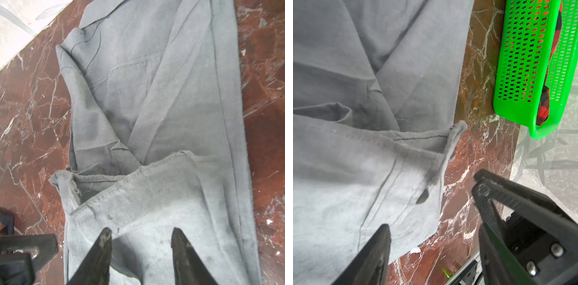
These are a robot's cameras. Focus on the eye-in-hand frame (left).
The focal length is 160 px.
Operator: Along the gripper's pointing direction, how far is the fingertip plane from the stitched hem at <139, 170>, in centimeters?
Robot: ~5.1 centimeters
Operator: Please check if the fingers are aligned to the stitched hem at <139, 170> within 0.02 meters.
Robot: yep
